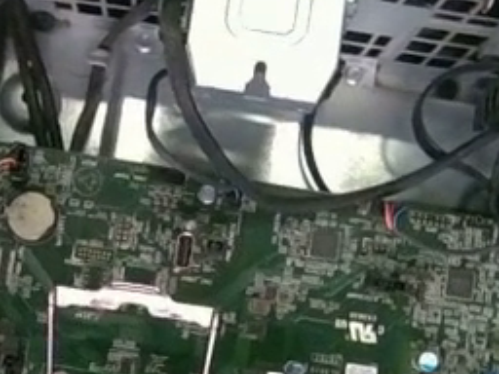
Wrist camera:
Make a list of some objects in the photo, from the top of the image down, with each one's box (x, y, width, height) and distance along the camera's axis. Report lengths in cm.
1. black cable: [300, 64, 43, 129], 32.7 cm
2. round silver object: [6, 191, 51, 52], 31.9 cm

